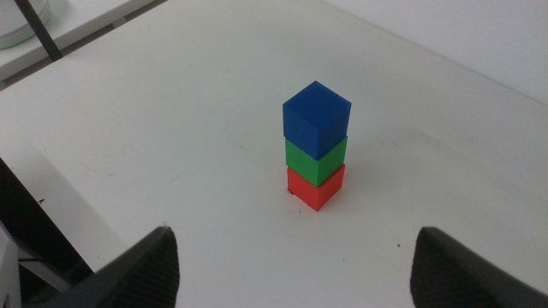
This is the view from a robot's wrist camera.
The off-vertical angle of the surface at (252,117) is 90 degrees.
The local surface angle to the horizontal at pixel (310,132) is 90 degrees.
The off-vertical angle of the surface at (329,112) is 87 degrees.
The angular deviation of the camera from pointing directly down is 38 degrees.
